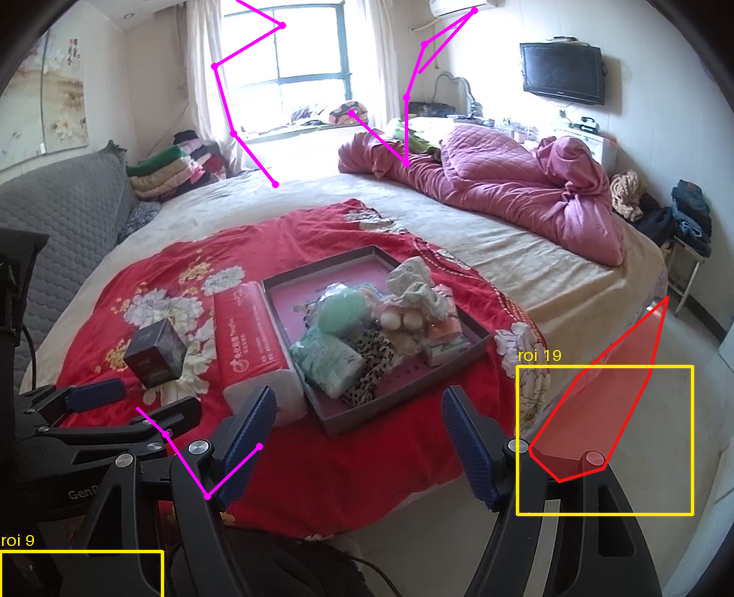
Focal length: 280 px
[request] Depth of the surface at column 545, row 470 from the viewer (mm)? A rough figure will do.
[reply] 64
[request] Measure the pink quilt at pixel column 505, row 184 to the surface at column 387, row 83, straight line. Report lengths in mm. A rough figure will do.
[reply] 2668
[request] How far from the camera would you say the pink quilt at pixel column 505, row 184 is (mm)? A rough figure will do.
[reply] 685
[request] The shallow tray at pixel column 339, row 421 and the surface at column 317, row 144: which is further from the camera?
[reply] surface at column 317, row 144
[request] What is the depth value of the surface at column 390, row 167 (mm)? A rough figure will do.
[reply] 1024
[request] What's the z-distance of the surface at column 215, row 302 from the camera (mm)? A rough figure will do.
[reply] 339
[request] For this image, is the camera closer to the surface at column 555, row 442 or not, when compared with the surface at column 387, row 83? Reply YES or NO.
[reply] YES
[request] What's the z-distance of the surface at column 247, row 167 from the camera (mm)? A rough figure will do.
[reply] 2449
